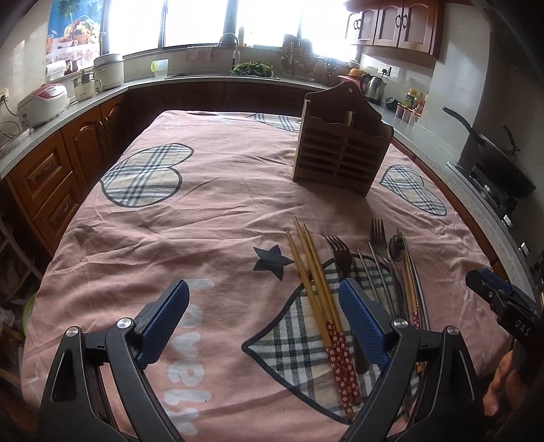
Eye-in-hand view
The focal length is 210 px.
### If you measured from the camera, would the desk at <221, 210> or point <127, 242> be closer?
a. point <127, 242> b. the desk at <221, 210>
a.

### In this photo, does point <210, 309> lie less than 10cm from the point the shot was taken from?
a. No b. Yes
a.

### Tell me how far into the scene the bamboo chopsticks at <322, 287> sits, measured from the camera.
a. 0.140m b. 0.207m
b.

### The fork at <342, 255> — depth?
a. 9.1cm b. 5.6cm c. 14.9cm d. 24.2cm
d.

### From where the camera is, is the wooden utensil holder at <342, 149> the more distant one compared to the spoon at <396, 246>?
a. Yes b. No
a.

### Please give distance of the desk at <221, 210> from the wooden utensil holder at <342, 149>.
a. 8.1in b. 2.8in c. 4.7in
a.

